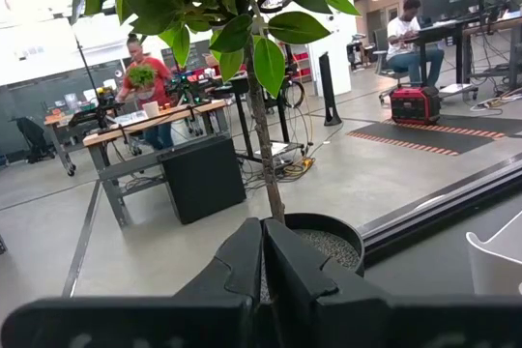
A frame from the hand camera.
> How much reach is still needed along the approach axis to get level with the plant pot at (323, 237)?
Around 141 mm.
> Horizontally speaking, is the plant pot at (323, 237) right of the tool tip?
Yes.
